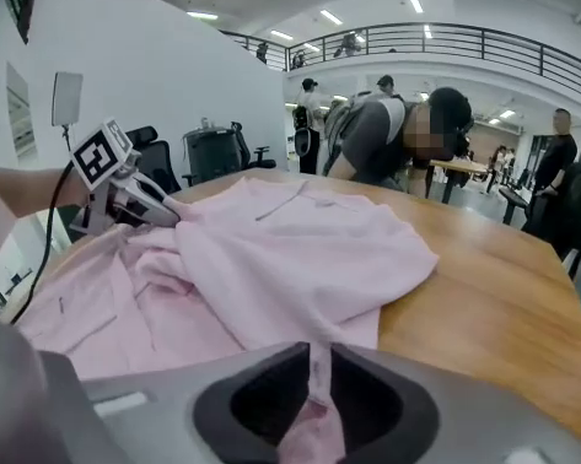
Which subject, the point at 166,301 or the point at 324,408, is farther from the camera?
the point at 166,301

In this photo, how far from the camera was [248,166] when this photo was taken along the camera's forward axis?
308.7 centimetres

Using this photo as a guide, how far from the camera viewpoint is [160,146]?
5.495 feet

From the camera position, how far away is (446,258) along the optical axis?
0.618ft

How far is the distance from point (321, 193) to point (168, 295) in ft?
1.114

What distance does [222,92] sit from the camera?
2.568 m

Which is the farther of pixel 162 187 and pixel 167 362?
pixel 162 187

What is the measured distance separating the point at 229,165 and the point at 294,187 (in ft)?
7.235

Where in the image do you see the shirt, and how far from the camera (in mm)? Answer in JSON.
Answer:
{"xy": [310, 411], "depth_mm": 87}

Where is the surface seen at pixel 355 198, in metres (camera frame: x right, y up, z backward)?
(0.131, 0.071, -0.360)

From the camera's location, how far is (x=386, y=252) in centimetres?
18.9

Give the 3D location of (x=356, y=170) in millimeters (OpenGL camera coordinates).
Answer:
(264, 259, -711)

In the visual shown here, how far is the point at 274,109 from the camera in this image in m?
3.450

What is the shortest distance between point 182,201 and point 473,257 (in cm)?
66.3

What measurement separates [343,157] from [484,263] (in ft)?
2.181

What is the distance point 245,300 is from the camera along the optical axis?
6.26 inches

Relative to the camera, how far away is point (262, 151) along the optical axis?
9.906 ft
